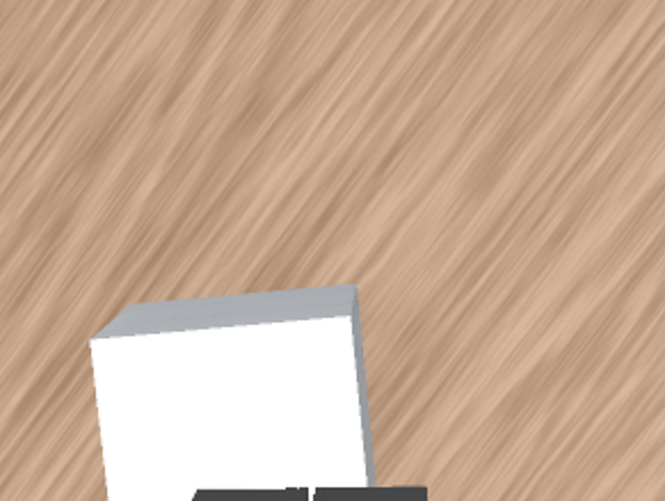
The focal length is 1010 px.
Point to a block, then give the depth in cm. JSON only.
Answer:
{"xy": [227, 406], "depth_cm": 23.0}

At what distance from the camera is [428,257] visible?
0.258 meters

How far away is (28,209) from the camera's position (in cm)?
26.2

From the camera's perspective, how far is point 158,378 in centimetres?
23.0

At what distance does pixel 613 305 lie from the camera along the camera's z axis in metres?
0.257

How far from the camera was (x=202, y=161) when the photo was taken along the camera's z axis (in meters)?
0.257

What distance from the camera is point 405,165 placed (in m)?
0.254

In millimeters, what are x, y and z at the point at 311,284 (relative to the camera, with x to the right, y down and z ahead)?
(-5, 8, 261)

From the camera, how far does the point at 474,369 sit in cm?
26.2

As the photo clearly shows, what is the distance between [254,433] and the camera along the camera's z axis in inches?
9.07
